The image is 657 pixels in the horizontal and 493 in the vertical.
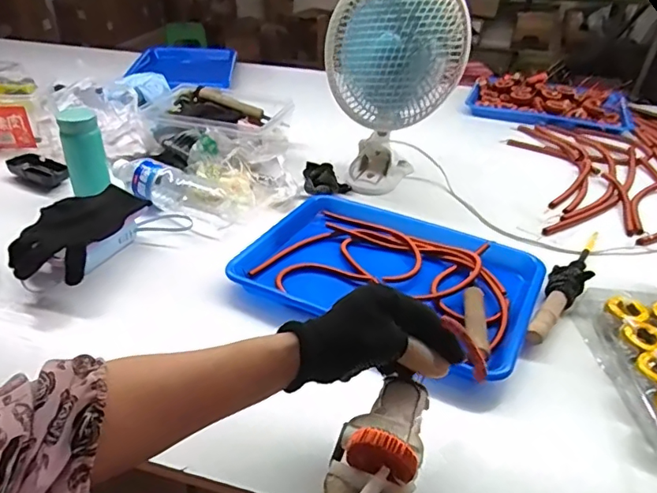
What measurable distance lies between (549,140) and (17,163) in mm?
1010

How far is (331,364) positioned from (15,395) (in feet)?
0.689

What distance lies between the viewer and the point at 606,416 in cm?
50.6

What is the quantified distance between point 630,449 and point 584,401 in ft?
0.179

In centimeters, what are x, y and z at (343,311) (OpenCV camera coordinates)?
(1.1, 5.0, 40.0)

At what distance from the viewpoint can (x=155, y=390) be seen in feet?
1.095

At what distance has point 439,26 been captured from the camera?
71.4 centimetres

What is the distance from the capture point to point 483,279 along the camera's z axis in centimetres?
63.5

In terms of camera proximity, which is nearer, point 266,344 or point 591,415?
point 266,344

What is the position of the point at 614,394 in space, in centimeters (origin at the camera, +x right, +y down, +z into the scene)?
(27.8, 14.6, 52.4)

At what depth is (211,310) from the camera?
23.62 inches

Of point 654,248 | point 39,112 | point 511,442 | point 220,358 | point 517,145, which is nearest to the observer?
point 220,358

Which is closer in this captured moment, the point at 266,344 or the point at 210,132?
the point at 266,344

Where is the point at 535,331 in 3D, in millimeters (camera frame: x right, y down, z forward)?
(217, 91, 564)

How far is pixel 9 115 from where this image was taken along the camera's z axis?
0.890 meters

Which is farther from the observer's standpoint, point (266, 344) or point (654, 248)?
point (654, 248)

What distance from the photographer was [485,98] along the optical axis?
4.159 feet

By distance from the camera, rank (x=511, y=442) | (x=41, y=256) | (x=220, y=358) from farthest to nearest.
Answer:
(x=41, y=256)
(x=511, y=442)
(x=220, y=358)

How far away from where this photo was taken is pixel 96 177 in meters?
0.744

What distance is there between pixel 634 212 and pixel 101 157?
818 mm

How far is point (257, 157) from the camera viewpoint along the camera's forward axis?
809mm

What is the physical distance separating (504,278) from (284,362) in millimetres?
402

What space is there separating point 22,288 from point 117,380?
1.208 feet
